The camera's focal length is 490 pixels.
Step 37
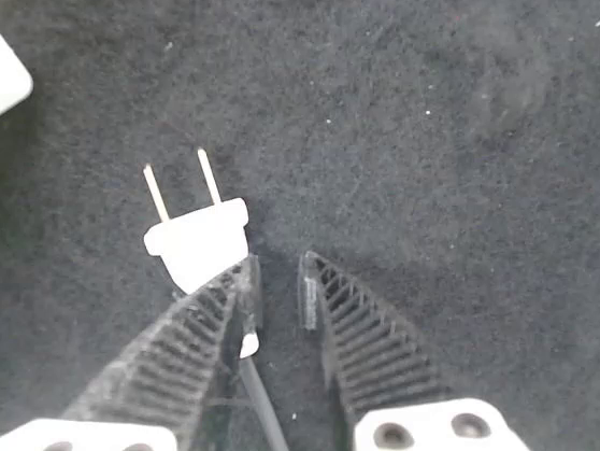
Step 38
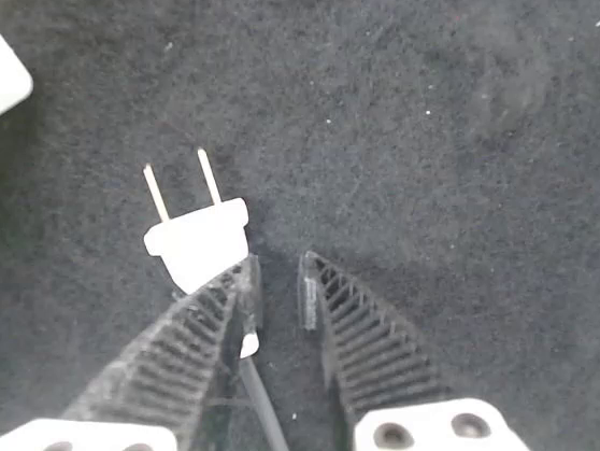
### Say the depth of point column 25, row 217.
120 millimeters

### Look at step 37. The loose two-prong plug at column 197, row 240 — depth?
121 millimeters

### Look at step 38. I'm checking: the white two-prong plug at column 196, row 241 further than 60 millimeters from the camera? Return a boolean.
true

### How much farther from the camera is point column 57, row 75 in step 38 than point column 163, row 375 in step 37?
25 millimeters

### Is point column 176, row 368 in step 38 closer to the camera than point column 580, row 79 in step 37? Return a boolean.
true

